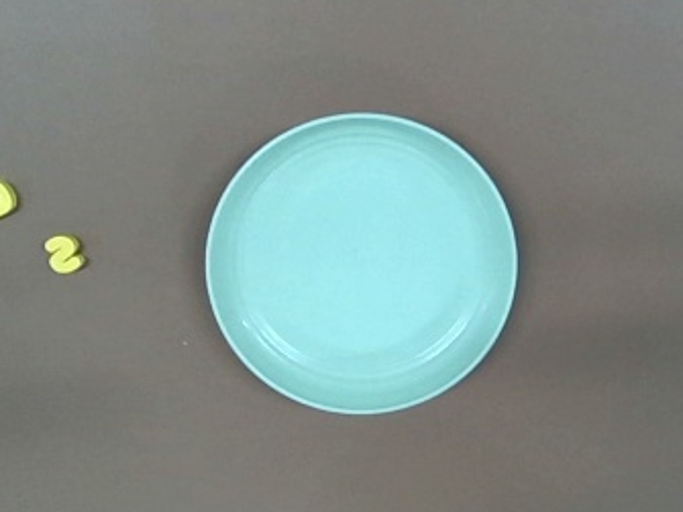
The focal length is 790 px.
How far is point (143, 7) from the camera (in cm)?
48.5
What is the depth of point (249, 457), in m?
0.562
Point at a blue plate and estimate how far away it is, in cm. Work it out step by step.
Location: (363, 235)
Opposite edges: (206, 264), (516, 264)
Size in pixels = 516 − 206 = 310 px
True size ≈ 19.8 cm
Depth = focal length × true size ÷ size in pixels = 790 × 19.8 ÷ 310 = 50.5 cm
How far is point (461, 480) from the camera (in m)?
0.569
